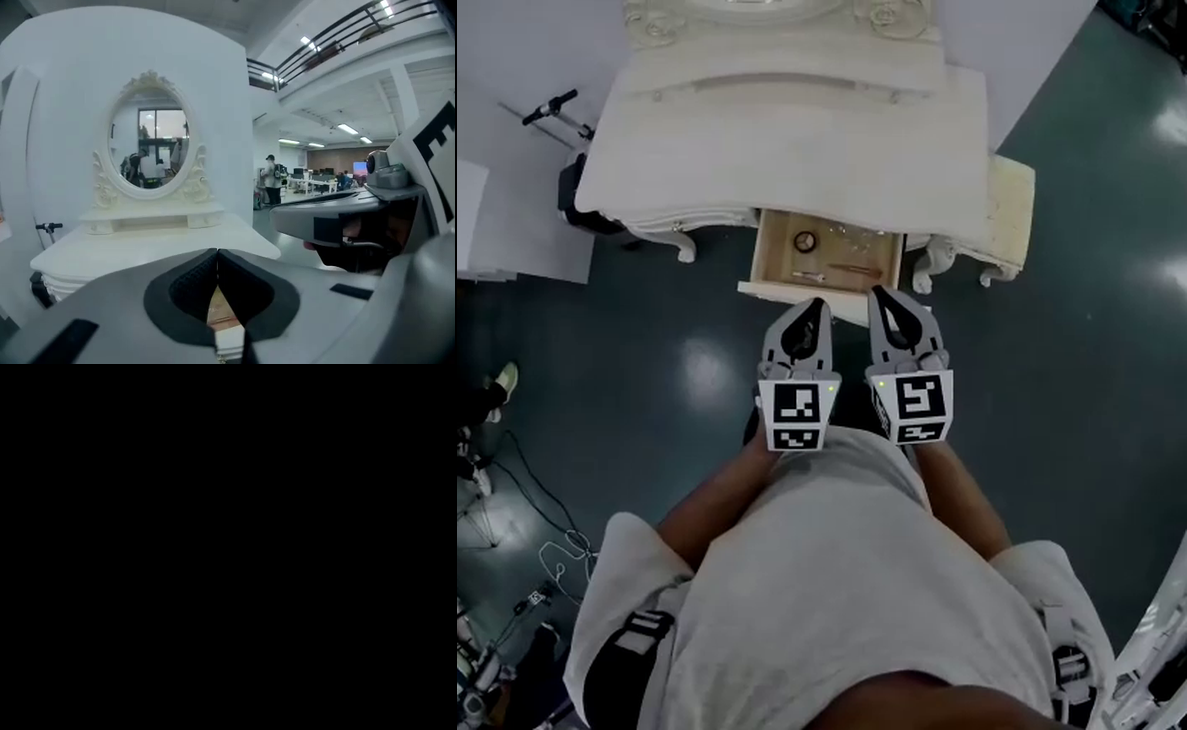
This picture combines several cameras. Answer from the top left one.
ok so the spot at (x=213, y=98) and the spot at (x=182, y=248), which one is further away from the camera in this shot
Answer in JSON. Answer: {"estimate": "spot at (x=213, y=98)"}
I'd like the distance from the camera to the spot at (x=263, y=102). In cm, please. No need to be exact. Answer in JSON. Answer: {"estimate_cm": 267}
The spot at (x=153, y=232) is how far from the camera? In cm, please. No need to be exact. Answer in JSON. Answer: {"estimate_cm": 63}
how about the spot at (x=265, y=131), is it farther than 200 cm from the camera
Answer in JSON. Answer: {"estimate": true}
Please give distance of the spot at (x=217, y=90) from the spot at (x=182, y=248). In cm, please. No need to be exact. Answer in JSON. Answer: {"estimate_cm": 96}
Camera distance of the spot at (x=167, y=136)? In cm, please. No need to be exact. Answer in JSON. Answer: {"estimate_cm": 70}
Guess how far the spot at (x=217, y=90) is from the lens. In cm, please. No need to be exact. Answer in JSON. Answer: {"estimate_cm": 75}
